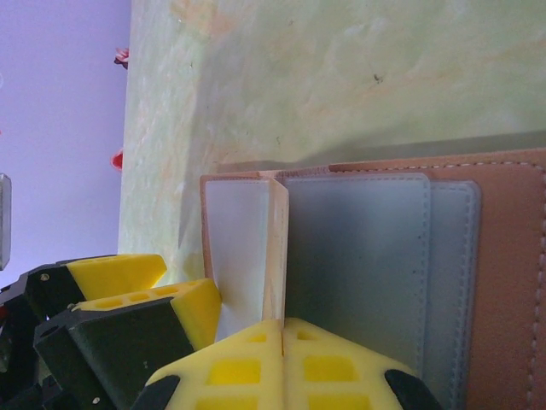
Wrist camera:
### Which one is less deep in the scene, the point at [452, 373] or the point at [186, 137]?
The point at [452, 373] is in front.

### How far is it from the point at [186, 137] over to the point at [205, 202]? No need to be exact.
About 3 inches.

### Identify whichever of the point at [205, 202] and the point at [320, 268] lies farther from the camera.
The point at [205, 202], I'd say.

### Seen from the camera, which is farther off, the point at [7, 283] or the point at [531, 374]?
I think the point at [7, 283].

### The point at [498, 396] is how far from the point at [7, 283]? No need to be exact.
Somewhere around 25 inches.

